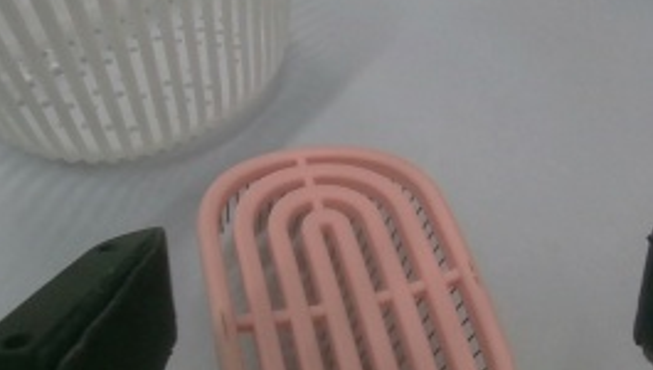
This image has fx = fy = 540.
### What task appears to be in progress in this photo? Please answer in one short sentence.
The gripper appears to be positioned to pick up the pink slotted object.

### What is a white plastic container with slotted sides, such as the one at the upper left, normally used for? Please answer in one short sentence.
It is normally used for holding or storing items.

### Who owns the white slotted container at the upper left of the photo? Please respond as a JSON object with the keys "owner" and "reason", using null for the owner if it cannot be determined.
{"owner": null, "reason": "The photo does not show who owns the white slotted container."}

### From the camera's point of view, which is nearer: the point at column 257, row 72 or the point at column 62, row 361?
point at column 62, row 361

### Tell me if the point at column 607, row 307 is nearer to the camera than 100 mm. Reply YES or NO.
NO

### I need the actual distance from the pink hairbrush seen at column 358, row 329 to the point at column 306, row 25, not the on-screen one. [mm]
158

### Depth to the point at column 92, row 112, please. [mm]
165

